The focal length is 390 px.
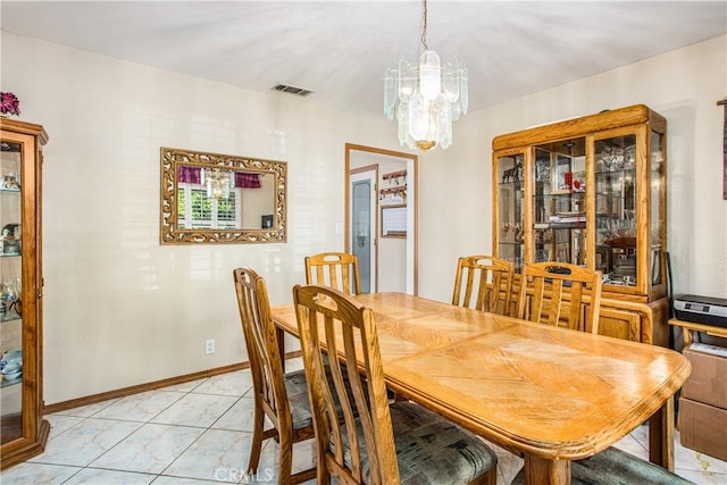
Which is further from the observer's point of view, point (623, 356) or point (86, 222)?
point (86, 222)

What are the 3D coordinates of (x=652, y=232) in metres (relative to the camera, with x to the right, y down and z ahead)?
(1.86, -0.07, 2.49)

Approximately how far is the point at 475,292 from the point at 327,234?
60.3 inches

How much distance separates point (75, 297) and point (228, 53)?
6.37 feet

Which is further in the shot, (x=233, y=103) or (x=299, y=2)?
(x=233, y=103)

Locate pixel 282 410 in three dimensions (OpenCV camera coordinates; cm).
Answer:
(-33, 68, 156)

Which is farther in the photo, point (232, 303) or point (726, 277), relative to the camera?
point (232, 303)

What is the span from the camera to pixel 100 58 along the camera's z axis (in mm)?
2652

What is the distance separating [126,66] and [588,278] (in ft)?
10.7

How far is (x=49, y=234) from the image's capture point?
249 cm

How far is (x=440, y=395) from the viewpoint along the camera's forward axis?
3.53 feet

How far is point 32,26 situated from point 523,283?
3.24 meters

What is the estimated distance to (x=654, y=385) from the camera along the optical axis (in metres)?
1.13

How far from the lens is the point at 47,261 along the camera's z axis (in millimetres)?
2486

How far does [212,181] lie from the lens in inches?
122

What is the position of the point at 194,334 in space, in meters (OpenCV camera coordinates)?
(-1.34, 0.73, 3.07)

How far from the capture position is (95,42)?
248cm

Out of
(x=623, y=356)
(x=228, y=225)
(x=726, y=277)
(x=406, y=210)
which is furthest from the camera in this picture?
(x=406, y=210)

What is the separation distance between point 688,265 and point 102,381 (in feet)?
13.3

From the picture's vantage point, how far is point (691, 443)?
212cm

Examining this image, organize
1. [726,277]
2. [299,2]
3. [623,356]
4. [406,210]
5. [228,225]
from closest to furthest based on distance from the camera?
1. [623,356]
2. [299,2]
3. [726,277]
4. [228,225]
5. [406,210]

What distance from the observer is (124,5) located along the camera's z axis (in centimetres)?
206

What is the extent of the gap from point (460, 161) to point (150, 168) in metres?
2.87
